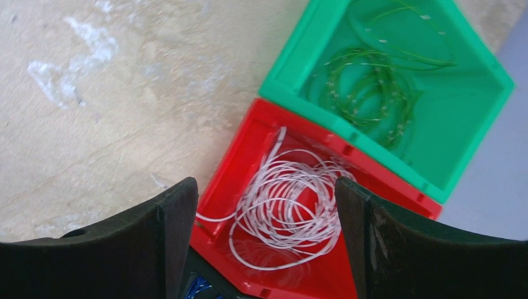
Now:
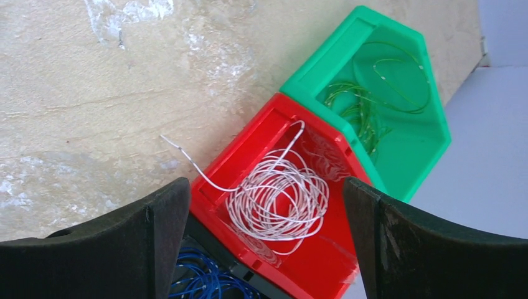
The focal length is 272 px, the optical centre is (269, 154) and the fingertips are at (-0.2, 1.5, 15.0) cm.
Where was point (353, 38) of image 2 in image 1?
[335, 2]
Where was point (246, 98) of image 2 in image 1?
[230, 109]
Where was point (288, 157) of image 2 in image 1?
[295, 159]
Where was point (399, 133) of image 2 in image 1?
[441, 89]
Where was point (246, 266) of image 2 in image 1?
[253, 296]
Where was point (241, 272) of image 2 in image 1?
out of view
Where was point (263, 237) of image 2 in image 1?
[290, 244]
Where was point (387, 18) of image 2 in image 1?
out of view
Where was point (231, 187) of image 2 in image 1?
[227, 214]
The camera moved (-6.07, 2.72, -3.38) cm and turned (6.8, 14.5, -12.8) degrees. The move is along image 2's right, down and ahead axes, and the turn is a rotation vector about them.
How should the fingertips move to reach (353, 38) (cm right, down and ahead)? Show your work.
In image 1: (335, 2)
Lens distortion: small
With the camera's turn undone = (335, 2) rotated by (-6.8, -14.5, 12.8) degrees = (289, 56)
Parallax in x = 289 - 353 = -64 px
Pixels from centre = 289 - 269 = 20 px
Depth = (focal length * move right - pixels from centre * move ahead) / parallax = (272 * (-6.07) - 20 * (-3.38)) / (-64) = (-1651.04 - (-67.6)) / (-64) = -1583.44 / (-64) = 24.7 cm
Right of the camera ≈ 7.8 cm
Down from the camera ≈ -10.6 cm
Offset = (right, down, depth) - fingertips = (7.8, -10.6, 24.7) - (-0.2, 1.5, 15.0) = (8.0, -12.1, 9.7) cm
Between the fingers? no
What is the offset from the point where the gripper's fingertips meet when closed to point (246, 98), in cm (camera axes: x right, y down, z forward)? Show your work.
In image 1: (230, 109)
Lens distortion: small
With the camera's turn undone = (230, 109) rotated by (-6.8, -14.5, 12.8) degrees = (165, 124)
Parallax in x = 165 - 246 = -81 px
Pixels from centre = 165 - 269 = -104 px
Depth = (focal length * move right - pixels from centre * move ahead) / parallax = (272 * (-6.07) - (-104) * (-3.38)) / (-81) = (-1651.04 - 351.52) / (-81) = -2002.56 / (-81) = 24.7 cm
Right of the camera = (x - centre x) * depth / focal length = (246 - 269) * 24.7 / 272 = -2.1 cm
Down from the camera = (y - centre y) * depth / focal length = (98 - 154) * 24.7 / 272 = -5.1 cm
Offset = (right, down, depth) - fingertips = (-2.1, -5.1, 24.7) - (-0.2, 1.5, 15.0) = (-1.9, -6.6, 9.7) cm
Between the fingers? no
